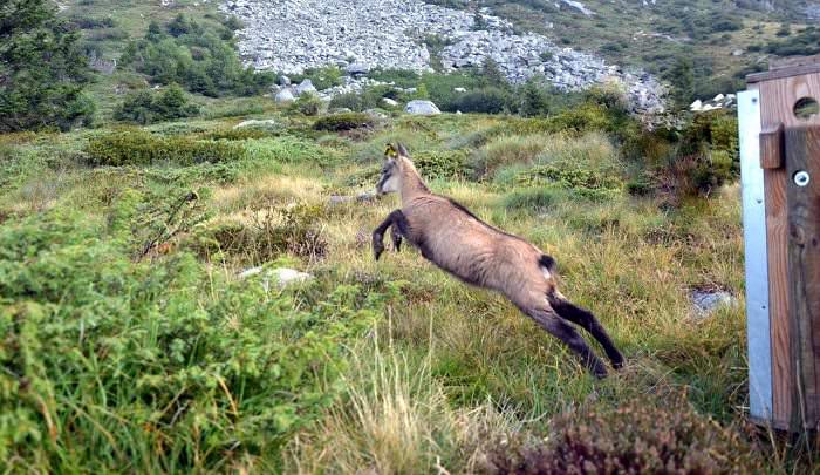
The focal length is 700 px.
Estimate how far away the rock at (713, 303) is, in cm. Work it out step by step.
Endpoints: (692, 301), (735, 301)
True span ≈ 31.5 cm
Apparent span = 735 − 692 = 43 px
Distance = focal length × true span ÷ apparent span = 700 × 31.5 ÷ 43 = 512.8 cm
